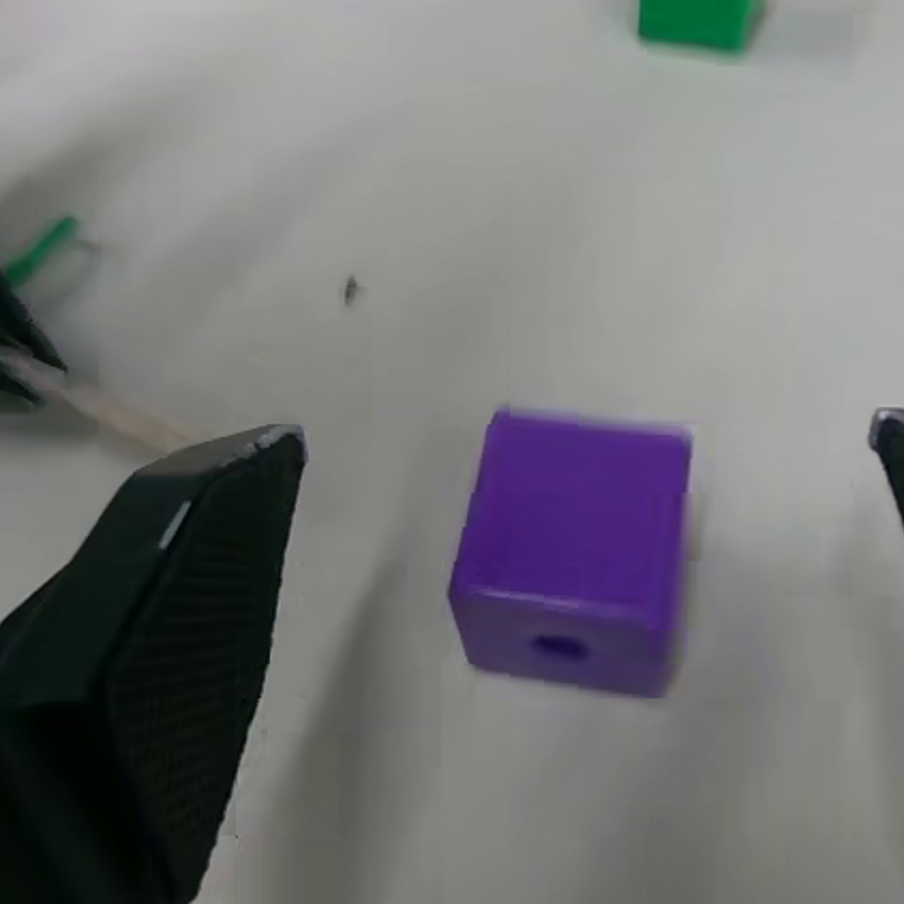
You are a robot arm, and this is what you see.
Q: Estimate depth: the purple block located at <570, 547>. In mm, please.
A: Approximately 104 mm.
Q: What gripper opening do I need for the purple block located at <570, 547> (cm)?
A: Approximately 3 cm.
